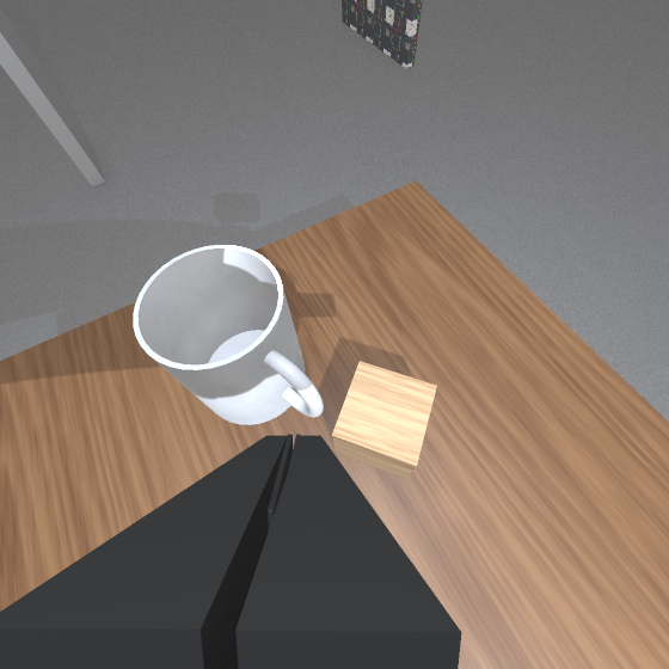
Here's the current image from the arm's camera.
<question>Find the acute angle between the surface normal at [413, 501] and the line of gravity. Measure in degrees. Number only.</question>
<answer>0</answer>
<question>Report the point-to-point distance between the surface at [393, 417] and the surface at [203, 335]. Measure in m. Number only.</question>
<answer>0.163</answer>
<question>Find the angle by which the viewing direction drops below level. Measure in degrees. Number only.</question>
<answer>61</answer>
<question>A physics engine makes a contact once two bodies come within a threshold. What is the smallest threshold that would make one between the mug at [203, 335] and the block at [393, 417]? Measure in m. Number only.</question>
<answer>0.011</answer>
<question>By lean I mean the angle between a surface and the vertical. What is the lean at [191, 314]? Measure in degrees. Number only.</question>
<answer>0</answer>
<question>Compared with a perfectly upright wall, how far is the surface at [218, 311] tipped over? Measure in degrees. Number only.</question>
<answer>0</answer>
